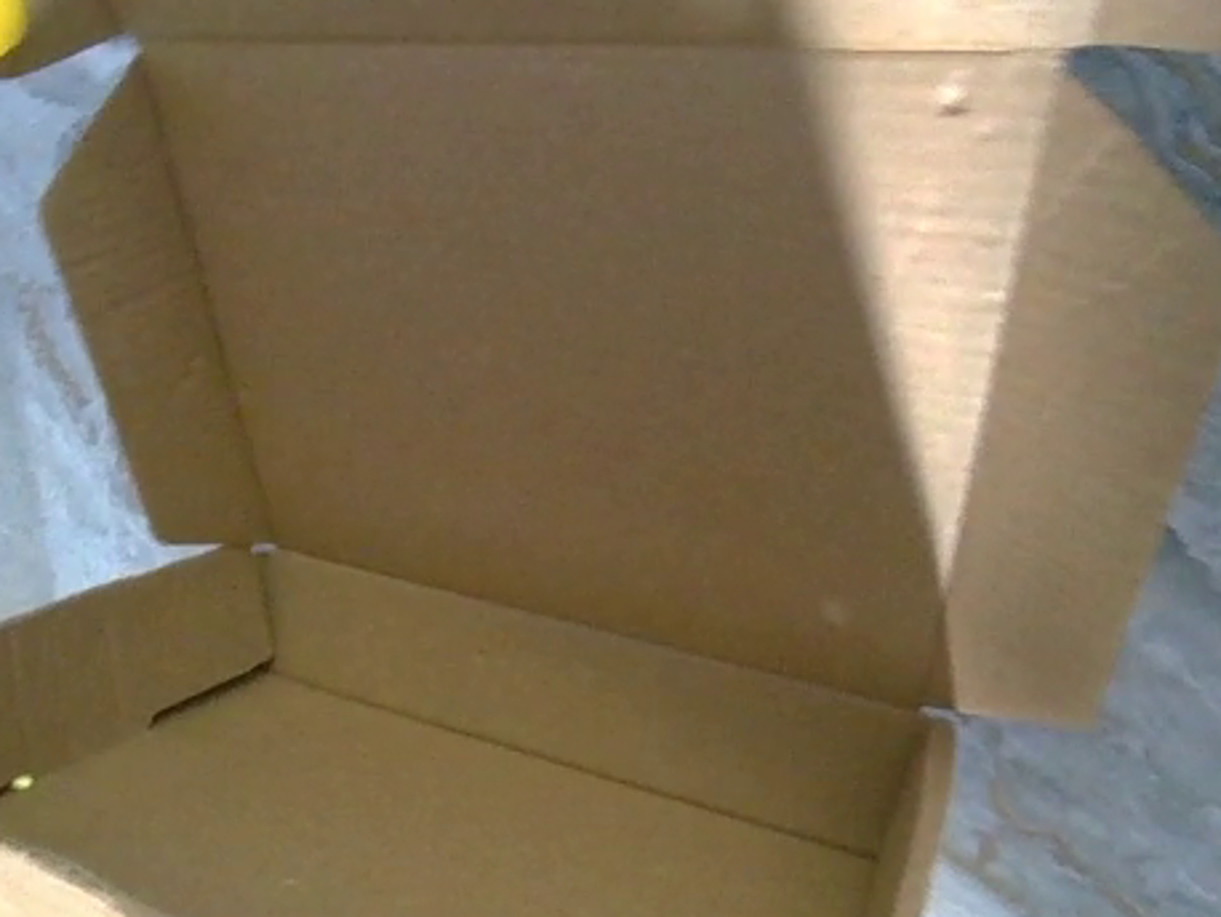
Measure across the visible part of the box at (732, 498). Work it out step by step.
True span ≈ 23.6 cm
Edges: (64, 270), (1121, 631)
Apparent span = √((1121 - 64)² + (631 - 270)²) = 1117 px
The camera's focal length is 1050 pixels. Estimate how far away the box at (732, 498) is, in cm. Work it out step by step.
Depth = focal length · true span / apparent span = 1050 · 23.6 / 1117 = 22.2 cm
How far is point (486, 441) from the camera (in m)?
0.251
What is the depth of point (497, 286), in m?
0.224
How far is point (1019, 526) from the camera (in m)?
0.197
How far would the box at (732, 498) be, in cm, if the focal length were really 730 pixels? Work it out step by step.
Depth = focal length · true span / apparent span = 730 · 23.6 / 1117 = 15.4 cm
